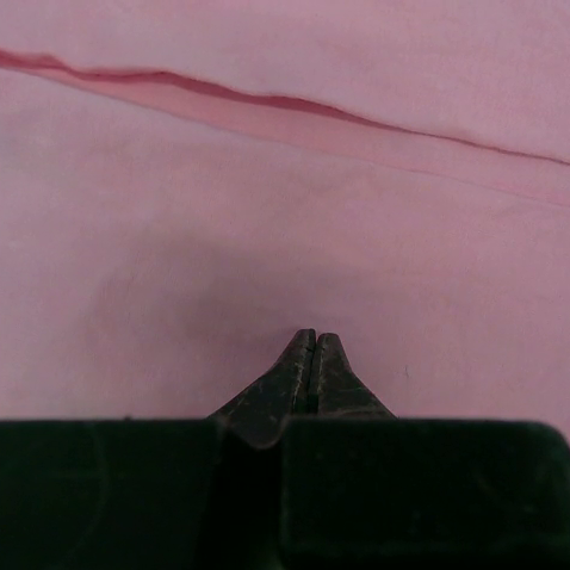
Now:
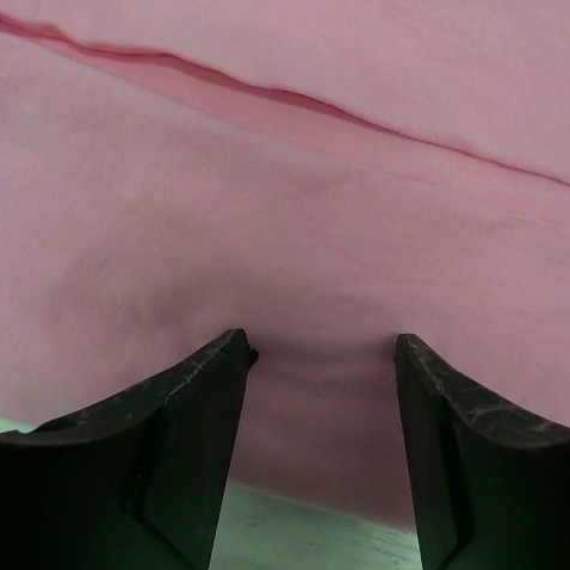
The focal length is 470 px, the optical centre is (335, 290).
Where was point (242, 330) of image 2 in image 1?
moved
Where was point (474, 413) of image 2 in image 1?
on the gripper
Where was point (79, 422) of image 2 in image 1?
on the gripper
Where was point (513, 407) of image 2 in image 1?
on the gripper
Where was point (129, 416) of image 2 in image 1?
on the gripper
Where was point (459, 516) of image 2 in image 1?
on the gripper
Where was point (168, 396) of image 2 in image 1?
on the gripper
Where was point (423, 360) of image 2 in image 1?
on the gripper
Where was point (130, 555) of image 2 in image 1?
on the gripper
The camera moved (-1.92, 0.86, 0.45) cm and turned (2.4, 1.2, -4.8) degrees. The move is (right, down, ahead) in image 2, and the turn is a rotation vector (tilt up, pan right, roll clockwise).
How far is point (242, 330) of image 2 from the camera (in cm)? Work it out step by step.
Same point in image 1: it moved, so can't triangulate
Depth by eye ≈ 14.6 cm
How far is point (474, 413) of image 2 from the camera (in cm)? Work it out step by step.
Same point in image 1: it moves with the camera, so can't triangulate
Depth by eye ≈ 8.2 cm
